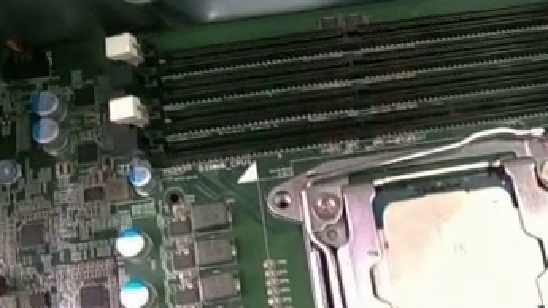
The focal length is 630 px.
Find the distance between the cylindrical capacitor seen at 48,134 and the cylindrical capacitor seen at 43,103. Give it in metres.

~0.010 meters

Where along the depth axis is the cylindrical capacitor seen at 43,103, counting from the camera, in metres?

~0.191 meters

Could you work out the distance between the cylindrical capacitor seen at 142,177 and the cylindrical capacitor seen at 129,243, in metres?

~0.020 meters

